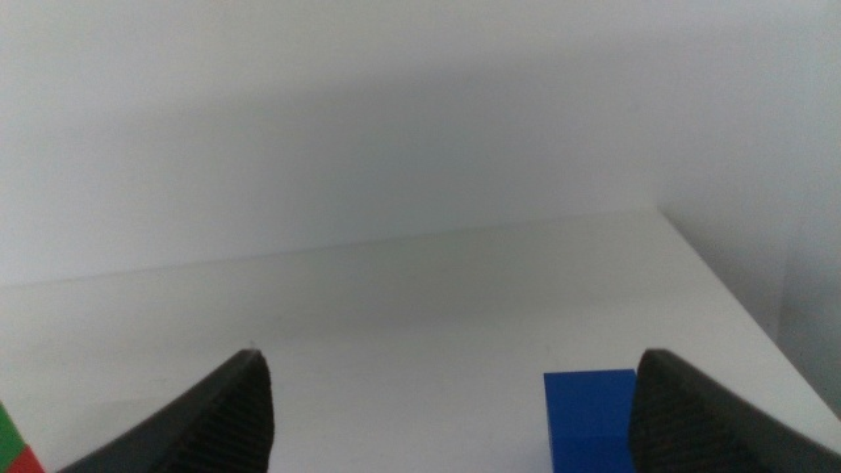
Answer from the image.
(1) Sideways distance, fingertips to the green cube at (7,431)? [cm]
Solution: 24.0 centimetres left, roughly.
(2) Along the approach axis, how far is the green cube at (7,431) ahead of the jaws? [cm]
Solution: 17.4 centimetres along the approach axis.
